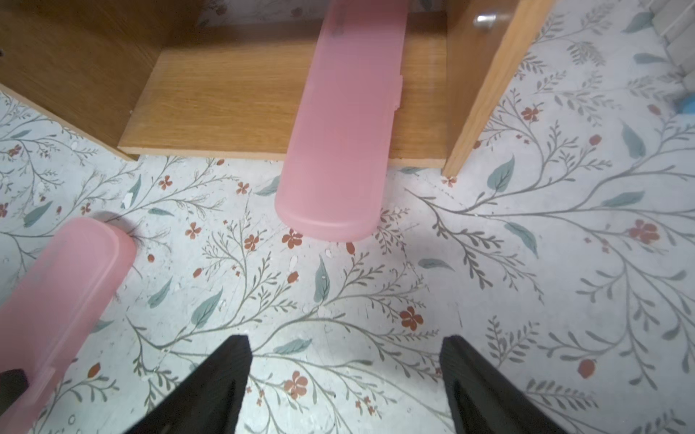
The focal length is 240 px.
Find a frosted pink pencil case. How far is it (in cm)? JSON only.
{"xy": [329, 196], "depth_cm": 16.5}
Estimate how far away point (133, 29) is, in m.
0.24
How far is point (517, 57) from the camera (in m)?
0.10
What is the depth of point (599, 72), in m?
0.21
